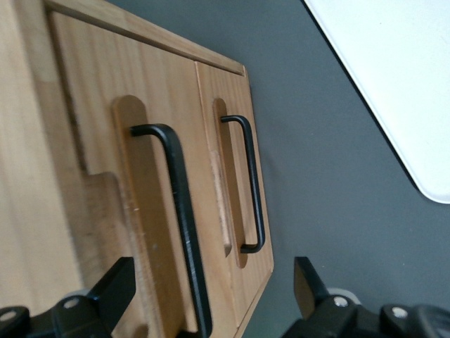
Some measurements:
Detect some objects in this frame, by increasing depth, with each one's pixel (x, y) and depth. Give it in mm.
wooden cabinet: [80, 194]; 152 mm
white board: [396, 53]; 338 mm

